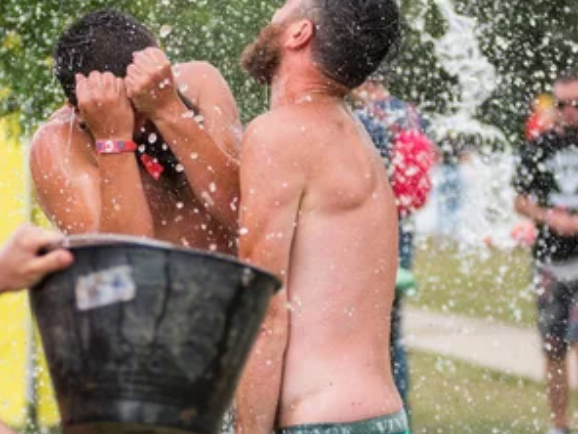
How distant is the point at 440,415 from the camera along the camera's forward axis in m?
9.72

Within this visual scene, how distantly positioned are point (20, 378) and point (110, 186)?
5023 mm

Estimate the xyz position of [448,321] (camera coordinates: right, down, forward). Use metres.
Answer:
(1.49, 0.98, 15.01)

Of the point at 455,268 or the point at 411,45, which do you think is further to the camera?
the point at 455,268

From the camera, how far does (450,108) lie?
13801 mm

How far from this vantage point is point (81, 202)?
366 centimetres

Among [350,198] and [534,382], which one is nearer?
[350,198]

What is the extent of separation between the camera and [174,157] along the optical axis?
12.2 feet

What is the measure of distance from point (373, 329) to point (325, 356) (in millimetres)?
125

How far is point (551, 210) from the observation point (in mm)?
8313

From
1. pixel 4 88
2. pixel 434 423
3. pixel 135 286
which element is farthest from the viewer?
pixel 434 423

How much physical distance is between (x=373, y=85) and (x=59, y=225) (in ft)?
12.6

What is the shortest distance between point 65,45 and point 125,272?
4.70 ft

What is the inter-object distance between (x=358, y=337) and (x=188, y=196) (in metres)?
0.69

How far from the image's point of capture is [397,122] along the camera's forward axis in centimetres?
738

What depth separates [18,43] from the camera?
7149mm

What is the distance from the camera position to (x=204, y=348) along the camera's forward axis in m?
2.27

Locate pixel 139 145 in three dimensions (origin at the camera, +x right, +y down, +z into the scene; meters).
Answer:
(-0.35, -0.17, 3.67)

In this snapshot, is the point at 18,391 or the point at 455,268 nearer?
the point at 18,391

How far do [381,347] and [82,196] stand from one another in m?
0.80

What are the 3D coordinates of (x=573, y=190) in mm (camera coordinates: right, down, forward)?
(1452, -134, 8233)

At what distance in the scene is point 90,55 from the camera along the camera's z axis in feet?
11.5

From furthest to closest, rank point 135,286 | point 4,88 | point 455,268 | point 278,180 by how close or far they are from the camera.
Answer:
point 455,268
point 4,88
point 278,180
point 135,286
